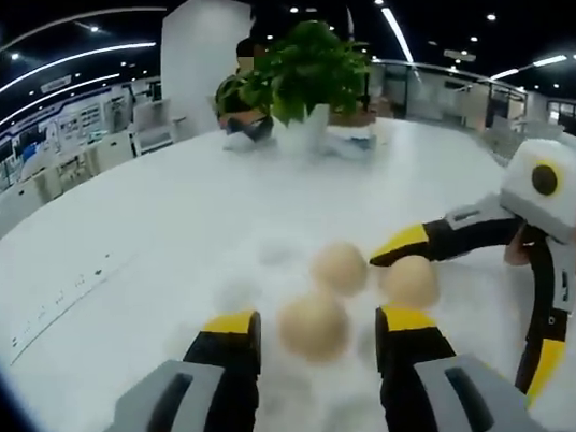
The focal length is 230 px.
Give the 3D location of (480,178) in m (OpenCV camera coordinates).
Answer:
(0.468, -0.086, 0.404)

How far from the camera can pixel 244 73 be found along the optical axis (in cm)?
50.1

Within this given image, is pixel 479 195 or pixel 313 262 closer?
pixel 313 262

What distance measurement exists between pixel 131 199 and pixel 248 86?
0.384 meters

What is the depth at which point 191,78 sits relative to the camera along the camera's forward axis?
249.1 cm

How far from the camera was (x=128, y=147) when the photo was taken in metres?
1.882

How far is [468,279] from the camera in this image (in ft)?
0.455

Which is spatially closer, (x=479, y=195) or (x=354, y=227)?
(x=354, y=227)

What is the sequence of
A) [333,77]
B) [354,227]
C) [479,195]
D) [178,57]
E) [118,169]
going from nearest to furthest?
[354,227] < [479,195] < [333,77] < [118,169] < [178,57]

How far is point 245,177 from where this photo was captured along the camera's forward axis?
1.437ft

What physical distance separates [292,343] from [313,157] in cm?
47.5

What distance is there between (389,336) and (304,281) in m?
0.094

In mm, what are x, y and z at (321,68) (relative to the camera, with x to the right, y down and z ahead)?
(63, -306, 399)

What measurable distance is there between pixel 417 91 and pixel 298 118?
5440mm

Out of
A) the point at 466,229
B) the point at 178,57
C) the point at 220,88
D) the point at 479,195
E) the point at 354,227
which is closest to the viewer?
the point at 466,229

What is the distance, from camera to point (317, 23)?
36.1 centimetres

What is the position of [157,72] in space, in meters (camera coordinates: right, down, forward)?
(-2.808, -2.866, 3.452)

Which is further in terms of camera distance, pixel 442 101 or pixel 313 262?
pixel 442 101

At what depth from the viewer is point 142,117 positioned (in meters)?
1.984

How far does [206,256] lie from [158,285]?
0.065 metres

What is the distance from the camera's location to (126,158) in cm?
188.4

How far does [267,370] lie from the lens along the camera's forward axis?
0.345 ft

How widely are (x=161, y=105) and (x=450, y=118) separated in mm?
5731
